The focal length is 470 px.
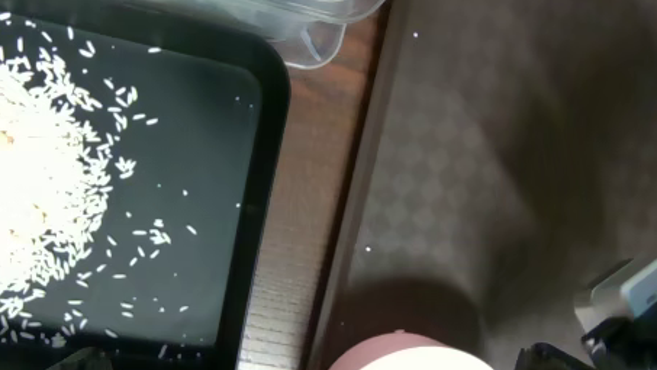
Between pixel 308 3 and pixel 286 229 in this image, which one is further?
pixel 286 229

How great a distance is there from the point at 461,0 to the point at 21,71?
23.7cm

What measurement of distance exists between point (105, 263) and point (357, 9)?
0.183 m

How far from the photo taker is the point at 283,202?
0.265m

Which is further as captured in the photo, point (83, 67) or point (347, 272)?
point (347, 272)

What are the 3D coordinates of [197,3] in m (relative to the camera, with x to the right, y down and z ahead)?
(-0.063, -0.087, 0.227)

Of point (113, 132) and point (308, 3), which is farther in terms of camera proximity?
point (113, 132)

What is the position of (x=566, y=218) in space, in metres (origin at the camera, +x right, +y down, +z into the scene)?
(0.151, 0.021, 0.302)

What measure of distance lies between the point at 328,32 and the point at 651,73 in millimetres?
210

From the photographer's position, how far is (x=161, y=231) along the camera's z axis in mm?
250

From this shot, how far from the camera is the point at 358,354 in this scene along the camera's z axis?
259 mm

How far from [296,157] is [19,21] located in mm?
153

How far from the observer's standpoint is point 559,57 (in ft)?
0.952

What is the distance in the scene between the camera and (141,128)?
243 mm

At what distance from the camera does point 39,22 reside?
0.228 m

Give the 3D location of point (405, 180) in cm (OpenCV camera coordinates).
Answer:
(4.4, -0.2, 27.7)

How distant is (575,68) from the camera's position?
293mm

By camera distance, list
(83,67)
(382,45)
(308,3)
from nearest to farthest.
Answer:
(308,3) → (83,67) → (382,45)

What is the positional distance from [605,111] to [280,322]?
23.9 cm

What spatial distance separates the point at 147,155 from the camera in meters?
0.245

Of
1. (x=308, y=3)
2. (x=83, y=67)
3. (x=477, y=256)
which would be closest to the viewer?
(x=308, y=3)

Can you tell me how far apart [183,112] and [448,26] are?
0.156 metres

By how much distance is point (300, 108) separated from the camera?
261 mm
